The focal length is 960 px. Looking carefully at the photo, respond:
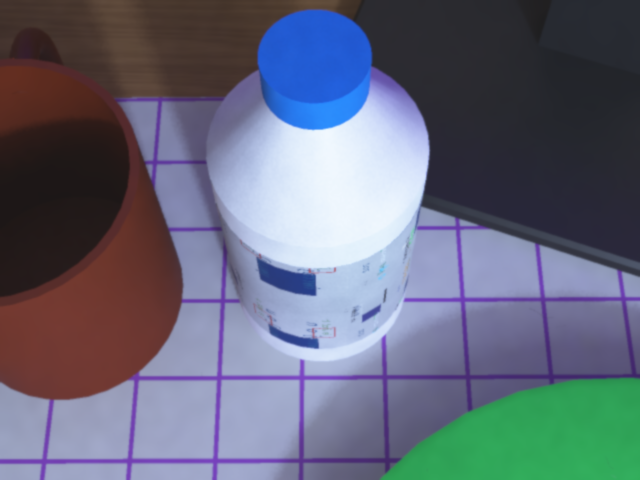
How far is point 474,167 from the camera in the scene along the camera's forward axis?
0.40 meters

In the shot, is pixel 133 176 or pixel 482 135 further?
pixel 482 135

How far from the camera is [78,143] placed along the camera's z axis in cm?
36.3

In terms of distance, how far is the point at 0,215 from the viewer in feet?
1.29

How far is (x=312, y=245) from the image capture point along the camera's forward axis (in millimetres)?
281

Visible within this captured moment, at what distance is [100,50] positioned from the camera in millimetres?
442

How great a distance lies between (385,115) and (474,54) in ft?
0.54

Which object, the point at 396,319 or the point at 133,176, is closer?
the point at 133,176

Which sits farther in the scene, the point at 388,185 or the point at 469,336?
the point at 469,336

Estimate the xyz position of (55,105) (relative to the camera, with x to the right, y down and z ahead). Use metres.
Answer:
(-0.094, -0.048, 0.341)

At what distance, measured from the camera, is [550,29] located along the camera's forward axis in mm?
416

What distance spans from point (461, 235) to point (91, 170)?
153mm

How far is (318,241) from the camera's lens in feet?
0.92

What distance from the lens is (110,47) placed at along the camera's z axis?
0.44 m

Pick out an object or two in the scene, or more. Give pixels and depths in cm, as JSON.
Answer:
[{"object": "mug", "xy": [64, 221], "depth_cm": 40.0}]

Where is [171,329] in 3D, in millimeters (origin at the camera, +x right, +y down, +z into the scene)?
(-59, 35, 382)

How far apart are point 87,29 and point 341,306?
8.12 inches

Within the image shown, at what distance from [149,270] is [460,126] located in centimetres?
15.4
